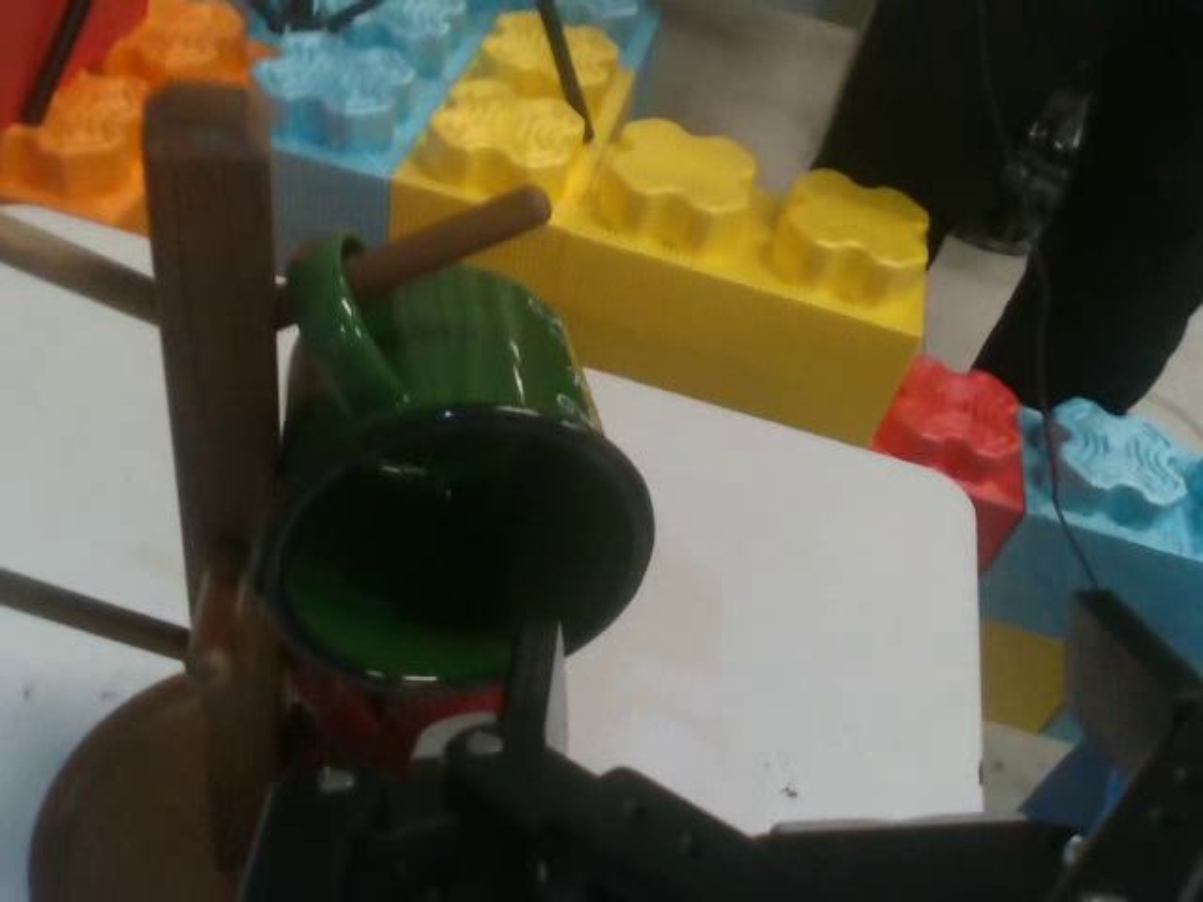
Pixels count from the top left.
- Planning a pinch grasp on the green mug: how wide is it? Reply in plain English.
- Around 0.081 meters, I'd say.
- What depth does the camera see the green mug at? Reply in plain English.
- It's 0.333 meters away.
